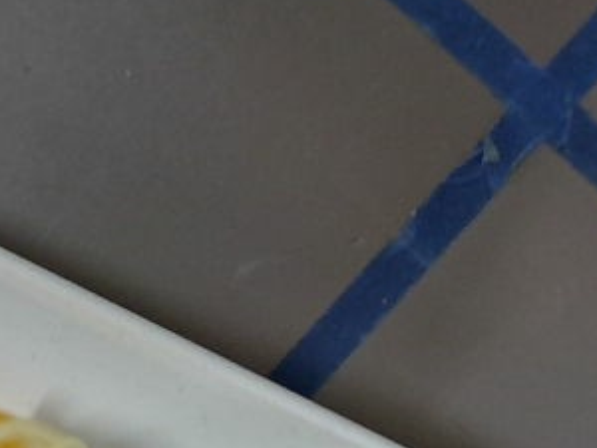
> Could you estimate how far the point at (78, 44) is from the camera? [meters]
About 0.190 m
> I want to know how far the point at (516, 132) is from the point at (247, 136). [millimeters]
About 54 mm
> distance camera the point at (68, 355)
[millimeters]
About 190 mm
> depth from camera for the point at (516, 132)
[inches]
About 7.4 in
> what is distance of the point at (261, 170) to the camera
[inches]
About 7.5 in
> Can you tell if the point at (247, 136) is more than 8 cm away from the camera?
Yes
